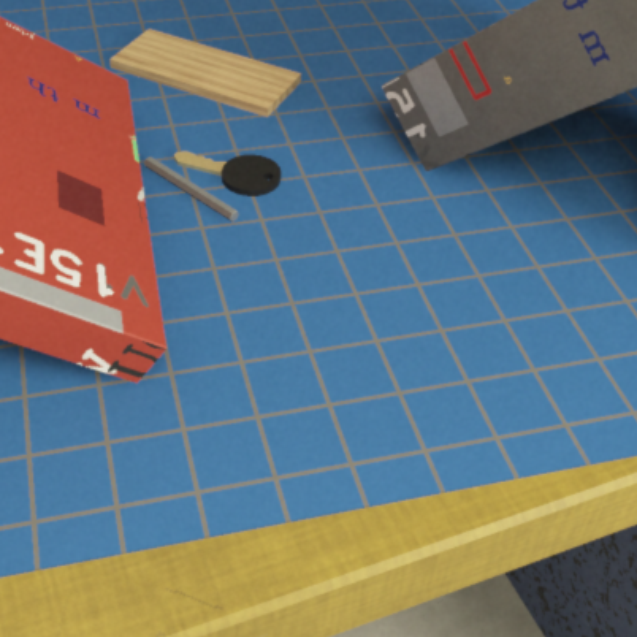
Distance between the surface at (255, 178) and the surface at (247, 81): 2.6 inches
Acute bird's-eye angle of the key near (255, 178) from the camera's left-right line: 9 degrees
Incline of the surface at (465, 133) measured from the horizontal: 90 degrees
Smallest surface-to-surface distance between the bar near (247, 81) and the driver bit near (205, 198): 2.0 inches
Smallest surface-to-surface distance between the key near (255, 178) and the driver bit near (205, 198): 0.2 inches
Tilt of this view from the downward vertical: 45 degrees
